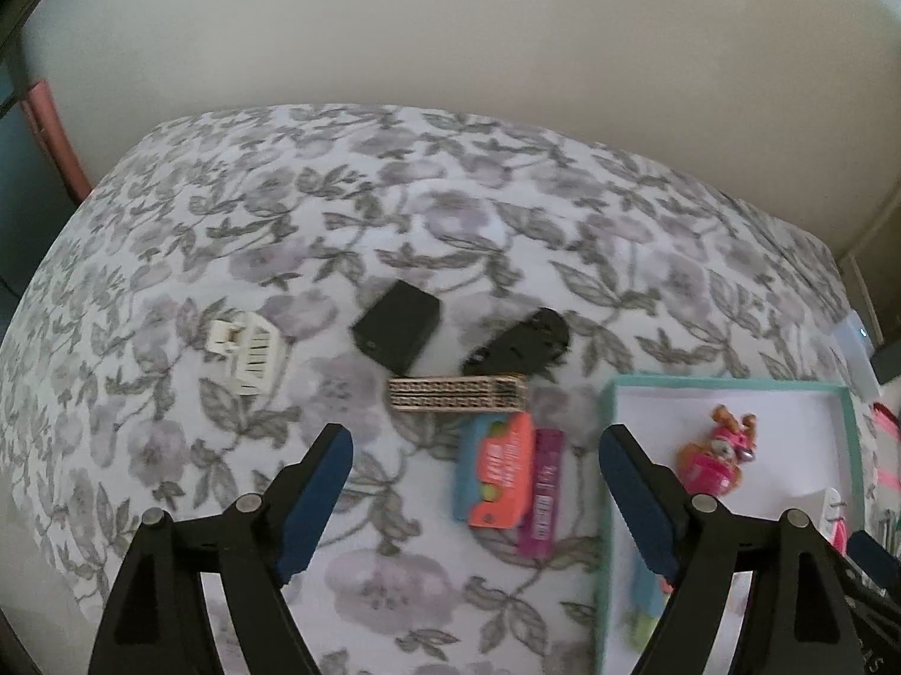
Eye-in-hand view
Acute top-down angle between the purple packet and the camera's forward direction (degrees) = 10
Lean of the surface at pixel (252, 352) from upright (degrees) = 12
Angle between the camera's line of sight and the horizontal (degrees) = 62
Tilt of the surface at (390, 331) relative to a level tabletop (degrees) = 5
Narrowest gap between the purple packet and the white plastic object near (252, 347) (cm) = 17
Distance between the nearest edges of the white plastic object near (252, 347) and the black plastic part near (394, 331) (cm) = 6
